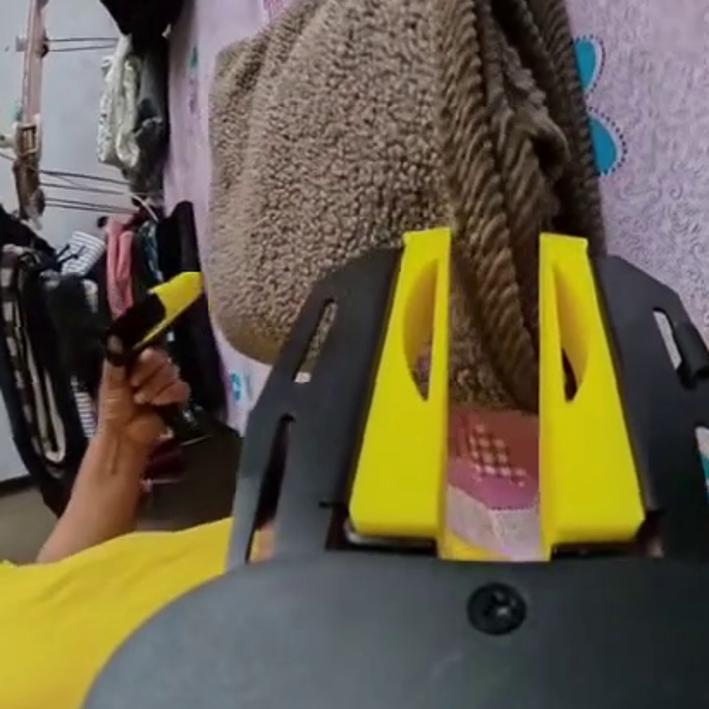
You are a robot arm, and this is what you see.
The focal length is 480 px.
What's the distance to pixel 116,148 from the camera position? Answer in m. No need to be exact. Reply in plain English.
1.15 metres or so.
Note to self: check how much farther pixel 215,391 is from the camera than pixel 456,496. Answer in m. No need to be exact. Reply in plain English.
The gap is 0.57 metres.
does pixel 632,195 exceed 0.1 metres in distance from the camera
yes
